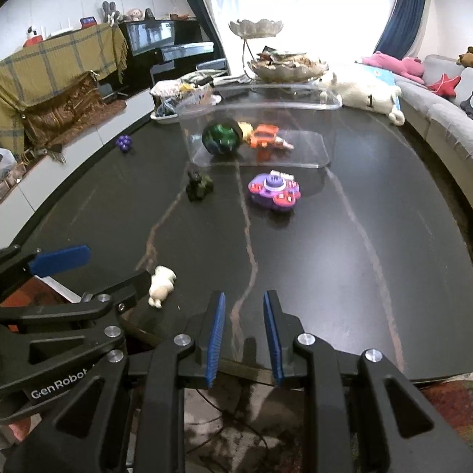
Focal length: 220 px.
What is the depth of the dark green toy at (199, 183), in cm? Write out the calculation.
Physical span ~ 3.4 cm
Edges: (199, 172), (199, 200)
Span in pixels = 200 - 172 = 28 px
Depth = focal length * physical span / span in pixels = 220 * 3.4 / 28 = 26.7 cm
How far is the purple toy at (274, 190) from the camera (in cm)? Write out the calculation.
Physical span ~ 6.1 cm
Edges: (248, 183), (300, 197)
Span in pixels = sqrt((300 - 248)**2 + (197 - 183)**2) = 54 px
Depth = focal length * physical span / span in pixels = 220 * 6.1 / 54 = 24.9 cm
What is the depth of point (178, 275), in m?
0.20
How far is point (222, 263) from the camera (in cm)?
20.6
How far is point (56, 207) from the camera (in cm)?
32.7
